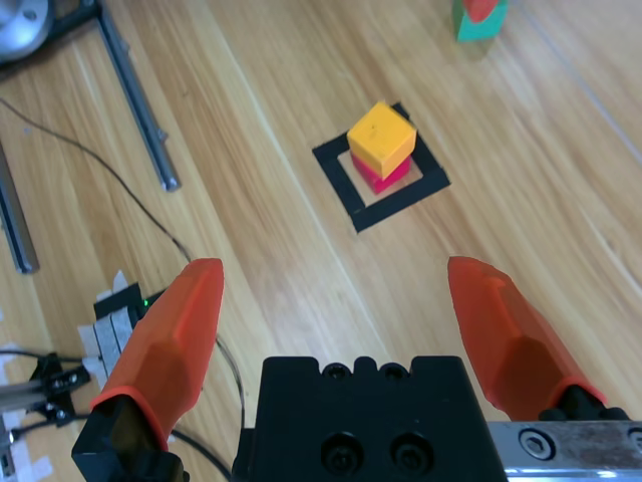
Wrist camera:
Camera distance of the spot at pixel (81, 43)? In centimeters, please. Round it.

about 49 centimeters

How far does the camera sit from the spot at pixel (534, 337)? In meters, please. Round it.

about 0.10 meters

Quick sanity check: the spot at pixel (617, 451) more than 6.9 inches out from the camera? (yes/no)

no

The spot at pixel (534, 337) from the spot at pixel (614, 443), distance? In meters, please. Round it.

about 0.03 meters

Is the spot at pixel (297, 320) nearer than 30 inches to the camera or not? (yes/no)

yes

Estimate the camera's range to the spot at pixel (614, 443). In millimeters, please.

about 73 millimeters

